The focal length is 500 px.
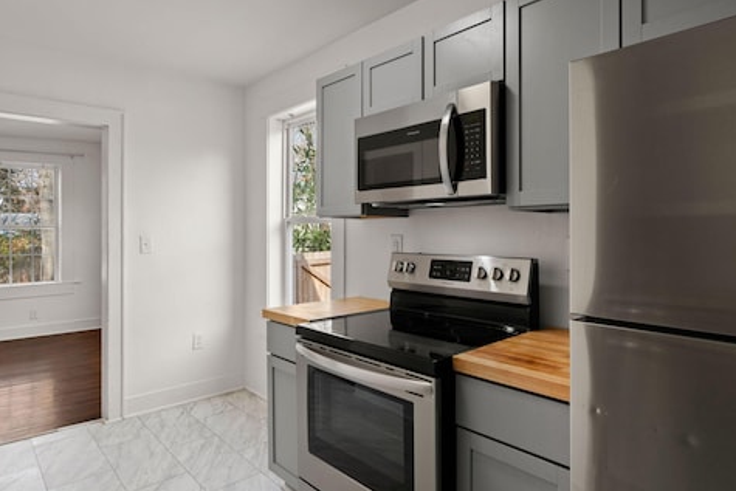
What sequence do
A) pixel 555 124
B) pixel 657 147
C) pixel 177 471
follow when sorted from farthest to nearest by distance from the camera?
pixel 177 471 → pixel 555 124 → pixel 657 147

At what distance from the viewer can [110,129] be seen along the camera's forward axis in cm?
330

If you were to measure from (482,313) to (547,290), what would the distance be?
10.8 inches

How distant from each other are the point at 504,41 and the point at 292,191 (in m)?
2.21

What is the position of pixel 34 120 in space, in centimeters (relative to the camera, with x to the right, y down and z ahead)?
(-206, -78, 303)

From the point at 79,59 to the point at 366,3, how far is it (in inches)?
77.2

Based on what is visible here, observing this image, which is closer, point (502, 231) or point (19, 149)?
point (502, 231)

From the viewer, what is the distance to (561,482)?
1.28 metres

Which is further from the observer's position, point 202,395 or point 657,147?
point 202,395

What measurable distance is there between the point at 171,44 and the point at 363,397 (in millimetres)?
2477

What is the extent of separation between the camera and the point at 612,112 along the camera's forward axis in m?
1.02

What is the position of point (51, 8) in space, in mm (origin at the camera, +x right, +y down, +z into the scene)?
(-1632, -1225, 2525)

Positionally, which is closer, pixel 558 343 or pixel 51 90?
pixel 558 343

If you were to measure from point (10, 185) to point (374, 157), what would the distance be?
5323 millimetres

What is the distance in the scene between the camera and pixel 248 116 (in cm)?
391

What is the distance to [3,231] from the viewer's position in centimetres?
556

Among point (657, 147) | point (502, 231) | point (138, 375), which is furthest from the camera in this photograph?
point (138, 375)

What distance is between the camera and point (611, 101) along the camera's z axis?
1.03 meters

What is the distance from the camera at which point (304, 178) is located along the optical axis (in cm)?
361

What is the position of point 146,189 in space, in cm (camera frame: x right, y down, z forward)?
(-156, -39, 347)

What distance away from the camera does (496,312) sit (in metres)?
2.02

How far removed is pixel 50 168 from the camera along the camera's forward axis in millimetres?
5792

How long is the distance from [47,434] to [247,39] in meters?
2.75
